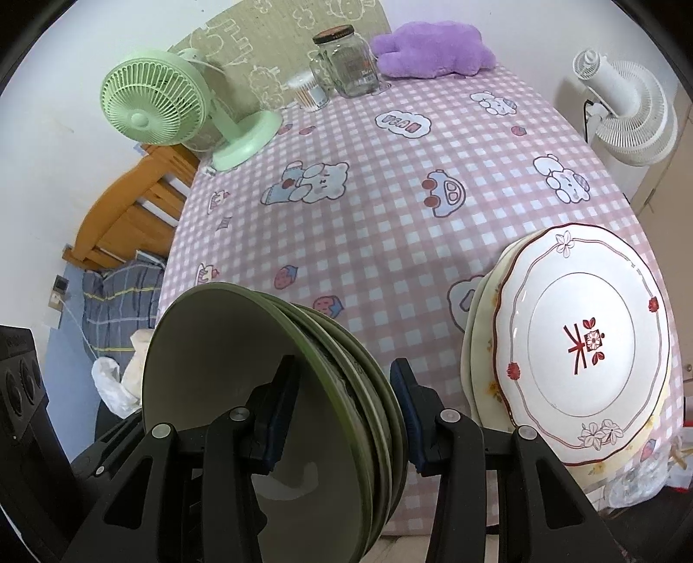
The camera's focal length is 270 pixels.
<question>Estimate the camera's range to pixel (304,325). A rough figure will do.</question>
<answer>8 centimeters.</answer>
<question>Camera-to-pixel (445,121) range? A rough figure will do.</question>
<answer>30 centimeters.</answer>
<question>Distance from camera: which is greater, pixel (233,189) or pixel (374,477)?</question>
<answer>Pixel (233,189).</answer>
